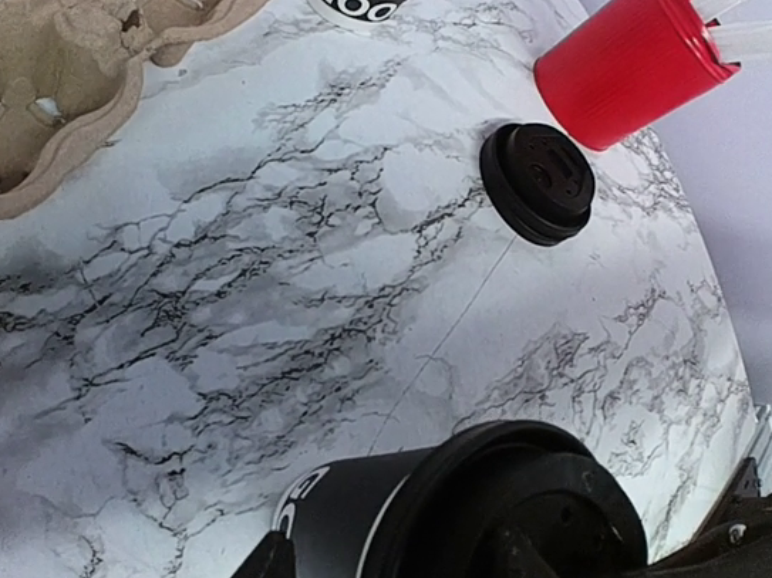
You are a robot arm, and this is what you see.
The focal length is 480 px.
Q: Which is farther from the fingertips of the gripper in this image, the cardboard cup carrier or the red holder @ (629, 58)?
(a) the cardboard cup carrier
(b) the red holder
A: b
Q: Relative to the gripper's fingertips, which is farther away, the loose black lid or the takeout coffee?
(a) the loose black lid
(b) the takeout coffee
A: a
